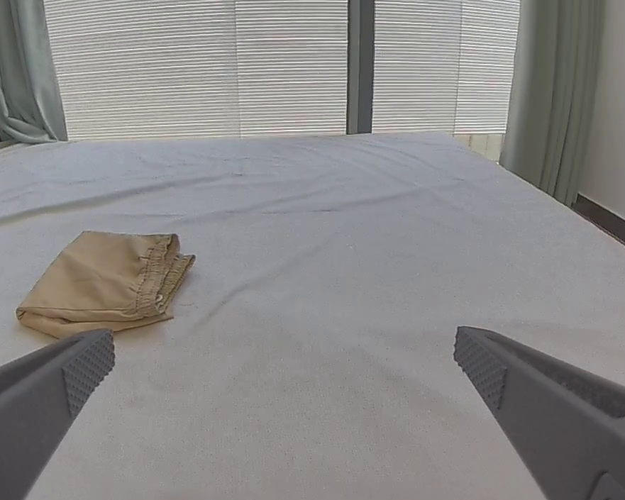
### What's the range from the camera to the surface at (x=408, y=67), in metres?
1.413 metres

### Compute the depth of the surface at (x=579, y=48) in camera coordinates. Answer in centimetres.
126.4 centimetres

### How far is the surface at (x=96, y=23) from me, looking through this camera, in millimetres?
1164 millimetres

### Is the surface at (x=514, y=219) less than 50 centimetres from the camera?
No

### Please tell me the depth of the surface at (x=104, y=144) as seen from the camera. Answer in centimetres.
129.4 centimetres

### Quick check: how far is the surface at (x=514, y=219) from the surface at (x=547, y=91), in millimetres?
982 millimetres

